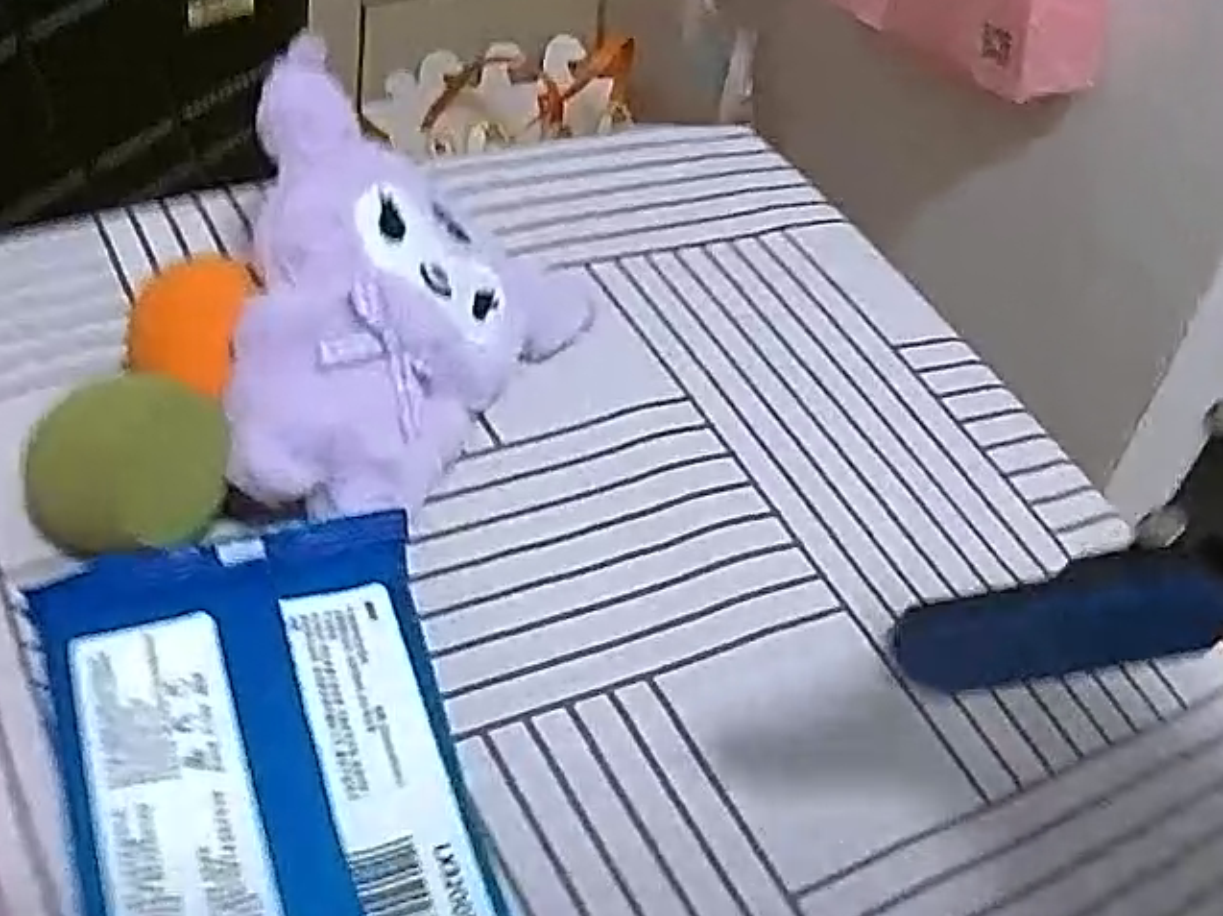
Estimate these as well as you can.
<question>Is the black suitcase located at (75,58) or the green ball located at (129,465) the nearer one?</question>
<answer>the green ball</answer>
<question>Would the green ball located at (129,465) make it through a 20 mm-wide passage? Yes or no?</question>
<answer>no</answer>
